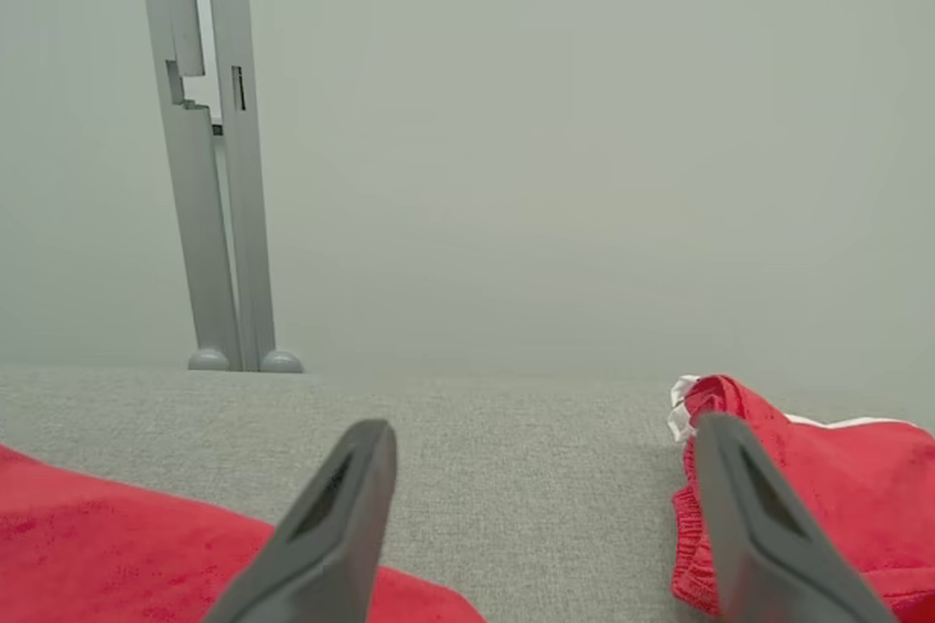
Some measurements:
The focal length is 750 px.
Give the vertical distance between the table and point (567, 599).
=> Its height is 0.0 cm.
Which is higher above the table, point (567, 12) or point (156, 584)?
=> It's point (567, 12).
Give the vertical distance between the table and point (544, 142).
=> It's 8.6 cm up.
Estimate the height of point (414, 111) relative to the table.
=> Its height is 10.2 cm.
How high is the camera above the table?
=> The camera is at 20.6 cm.
